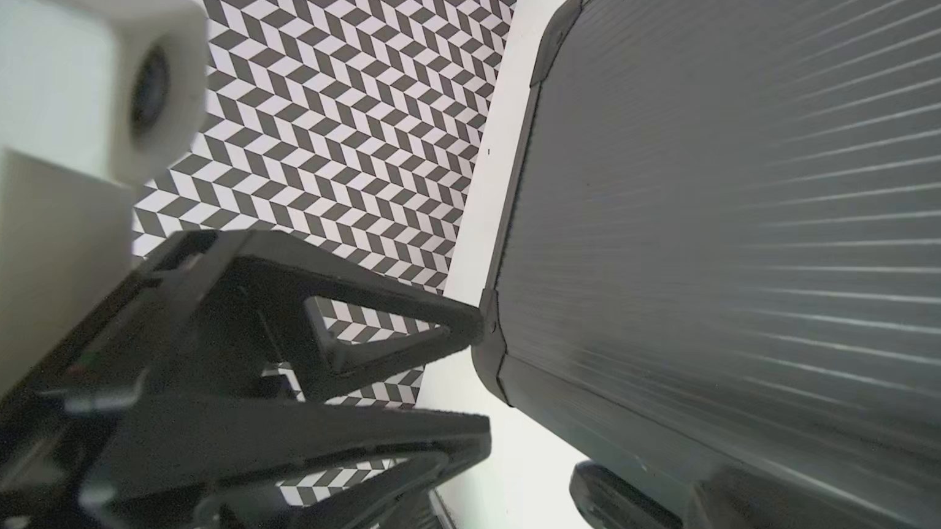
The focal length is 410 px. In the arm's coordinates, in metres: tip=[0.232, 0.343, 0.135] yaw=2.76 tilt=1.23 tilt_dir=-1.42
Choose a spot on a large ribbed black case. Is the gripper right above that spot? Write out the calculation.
Large ribbed black case: at (787, 293)
Where the gripper would land: (646, 500)
Offset right in the image ≈ 0.051 m
Offset up in the image ≈ 0.043 m
Image right, in the arm's axes = (cos(yaw), sin(yaw)) = (cos(2.76), sin(2.76)) = (-0.928, 0.372)
Image up, in the arm's axes = (-sin(yaw), cos(yaw)) = (-0.372, -0.928)
Move = offset right · image right + offset up · image up = 0.051 · (-0.928, 0.372) + 0.043 · (-0.372, -0.928) = (-0.063, -0.021) m
Goal = tip + move = (0.232, 0.343) + (-0.063, -0.021) = (0.169, 0.322) m
Distance to move = √((-0.063)² + (-0.021)²) = 0.066 m
Lined up (within 0.02 m)? 0.066 ≥ 0.02, so no
